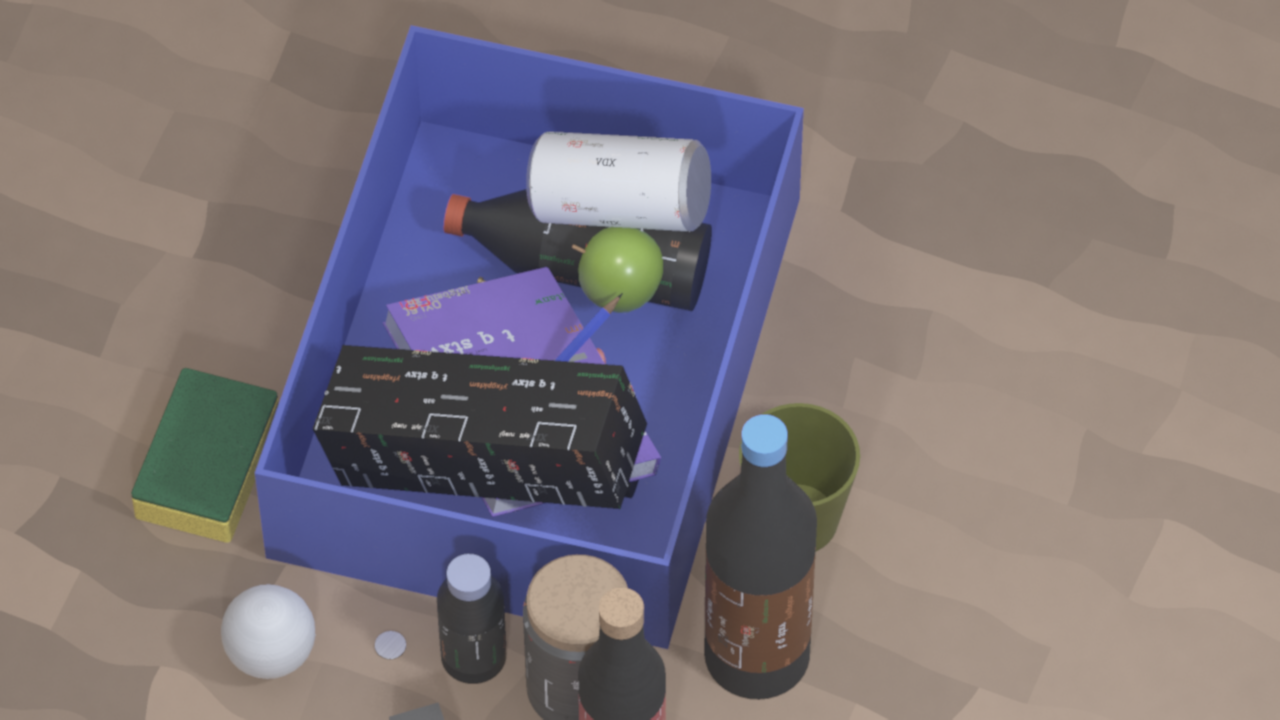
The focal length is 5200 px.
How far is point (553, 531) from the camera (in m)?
3.763
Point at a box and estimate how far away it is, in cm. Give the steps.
Position in the image: (481, 426)
Endpoints: (318, 412), (642, 439)
Size in pixels = sqrt((642 - 318)^2 + (439 - 412)^2) = 325 px
Physical size ≈ 22.9 cm
Distance = focal length * physical size / size in pixels = 5200 * 22.9 / 325 = 366.4 cm
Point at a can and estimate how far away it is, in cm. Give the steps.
Position in the image: (619, 181)
Endpoints: (527, 176), (710, 186)
Size in pixels = sqrt((710 - 527)^2 + (186 - 176)^2) = 183 px
Physical size ≈ 13.2 cm
Distance = focal length * physical size / size in pixels = 5200 * 13.2 / 183 = 375.1 cm
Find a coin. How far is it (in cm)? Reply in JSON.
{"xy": [390, 645], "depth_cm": 371.4}
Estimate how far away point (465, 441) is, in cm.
361.2
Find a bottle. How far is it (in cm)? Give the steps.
Position in the image: (759, 571)
Endpoints: (705, 555), (814, 559)
Size in pixels = sqrt((814 - 705)^2 + (559 - 555)^2) = 109 px
Physical size ≈ 7.5 cm
Distance = focal length * physical size / size in pixels = 5200 * 7.5 / 109 = 357.8 cm
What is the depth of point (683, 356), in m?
3.842
